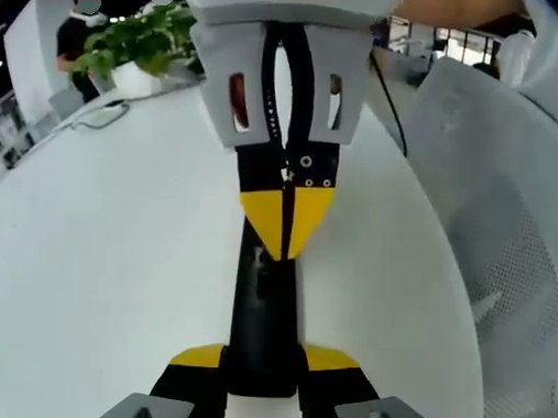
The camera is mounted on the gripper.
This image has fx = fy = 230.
Q1. Work out how far the spot at pixel 312,367 is from the camera's viewpoint.
(1) 4.5 cm
(2) 2.8 cm
(3) 12.1 cm
(4) 7.4 cm
A1. (4)

Q2. I want to know how far the spot at pixel 112,70 is from the camera.
(1) 11.8 cm
(2) 28.5 cm
(3) 18.3 cm
(4) 44.4 cm
A2. (4)

Q3. Which of the spot at pixel 334,318 or the spot at pixel 312,273 is the shorter distance from the camera?
(1) the spot at pixel 312,273
(2) the spot at pixel 334,318
A3. (2)

Q4. If you measured from the camera, how much farther would the spot at pixel 357,311 be than the spot at pixel 354,61?
(1) 2.0 cm
(2) 4.3 cm
A4. (2)

Q5. what depth is the spot at pixel 336,356 at
(1) 4.8 cm
(2) 8.0 cm
A5. (2)

Q6. what's the real distance the spot at pixel 336,356 to the spot at pixel 112,70
(1) 317.7 cm
(2) 75.8 cm
(3) 155.1 cm
A6. (2)

Q7. So how far is the spot at pixel 312,367 from the spot at pixel 312,273?
(1) 8.2 cm
(2) 14.5 cm
(3) 4.6 cm
A7. (1)

